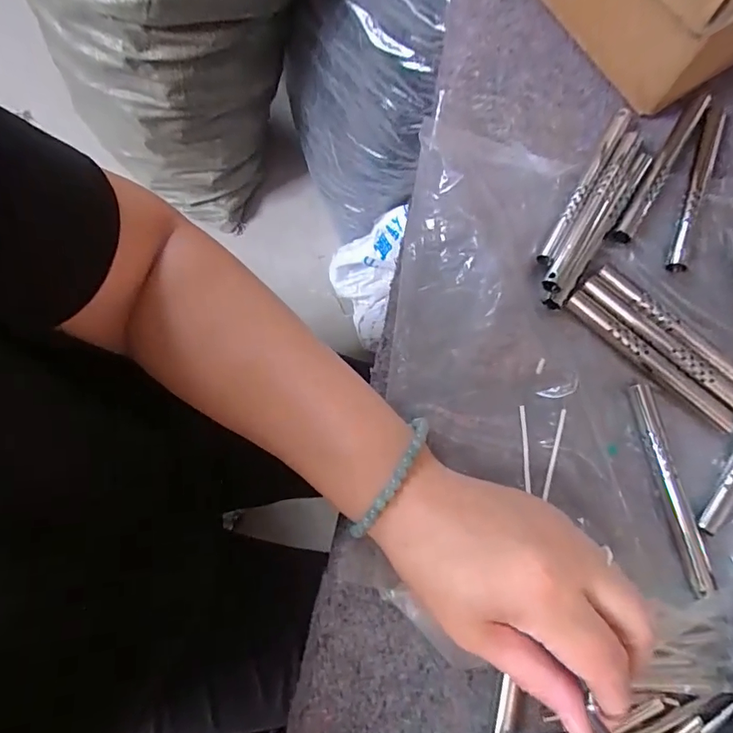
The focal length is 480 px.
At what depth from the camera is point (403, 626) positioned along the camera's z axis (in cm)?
24.3

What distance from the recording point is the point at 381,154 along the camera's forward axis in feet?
2.194

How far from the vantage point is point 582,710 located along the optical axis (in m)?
0.186

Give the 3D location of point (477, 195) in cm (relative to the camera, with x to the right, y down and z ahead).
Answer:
(6.1, -9.4, 26.3)

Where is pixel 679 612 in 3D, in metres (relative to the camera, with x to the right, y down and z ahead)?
(0.153, 0.121, 0.235)

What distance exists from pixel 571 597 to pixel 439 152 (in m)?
0.221

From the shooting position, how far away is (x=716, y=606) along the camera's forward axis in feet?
0.782

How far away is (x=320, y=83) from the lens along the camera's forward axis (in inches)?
26.65

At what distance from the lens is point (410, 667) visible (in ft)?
0.787

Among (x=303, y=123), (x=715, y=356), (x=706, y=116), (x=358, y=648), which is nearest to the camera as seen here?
(x=358, y=648)

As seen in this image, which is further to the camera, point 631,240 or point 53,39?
point 53,39

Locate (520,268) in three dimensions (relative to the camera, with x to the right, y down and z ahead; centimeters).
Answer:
(8.8, -5.6, 27.3)

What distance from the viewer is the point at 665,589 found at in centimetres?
23.9

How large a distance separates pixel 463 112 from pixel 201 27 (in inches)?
16.99

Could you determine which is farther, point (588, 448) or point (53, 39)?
point (53, 39)

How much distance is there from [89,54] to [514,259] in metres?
0.658

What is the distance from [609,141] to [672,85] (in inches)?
1.53

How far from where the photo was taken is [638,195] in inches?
11.01

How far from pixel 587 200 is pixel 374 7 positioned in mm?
398

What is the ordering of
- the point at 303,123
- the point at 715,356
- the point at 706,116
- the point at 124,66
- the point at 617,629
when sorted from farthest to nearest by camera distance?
the point at 303,123, the point at 124,66, the point at 706,116, the point at 715,356, the point at 617,629

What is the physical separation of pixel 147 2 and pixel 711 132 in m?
0.569

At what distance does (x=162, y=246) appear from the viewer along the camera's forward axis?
0.252 m

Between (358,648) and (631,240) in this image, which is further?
(631,240)
